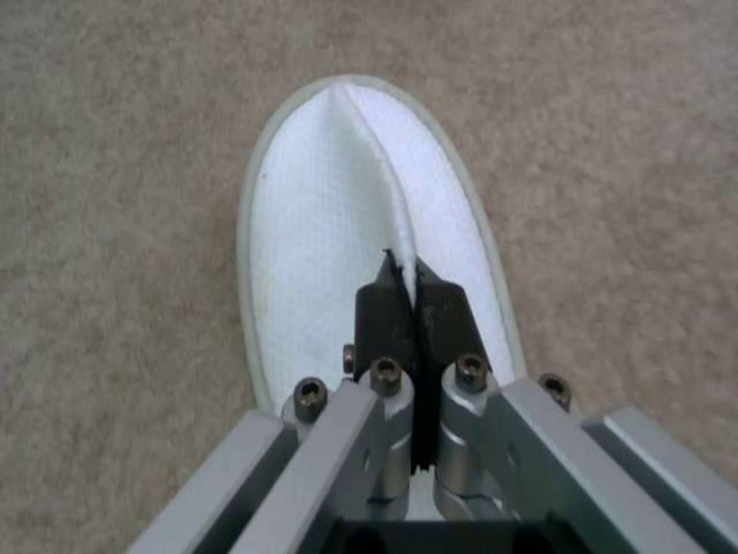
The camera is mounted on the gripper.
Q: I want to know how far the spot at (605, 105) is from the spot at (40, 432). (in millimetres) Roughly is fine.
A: 318 mm
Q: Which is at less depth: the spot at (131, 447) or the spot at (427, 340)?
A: The spot at (427, 340)
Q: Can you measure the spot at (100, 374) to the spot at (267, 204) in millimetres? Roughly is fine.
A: 90 mm
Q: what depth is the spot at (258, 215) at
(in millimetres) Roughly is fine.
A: 183 mm
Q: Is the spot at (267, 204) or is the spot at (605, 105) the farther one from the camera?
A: The spot at (605, 105)
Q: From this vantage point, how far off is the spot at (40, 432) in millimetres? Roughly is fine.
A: 148 mm
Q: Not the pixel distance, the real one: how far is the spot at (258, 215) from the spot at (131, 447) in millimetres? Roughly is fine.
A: 91 mm
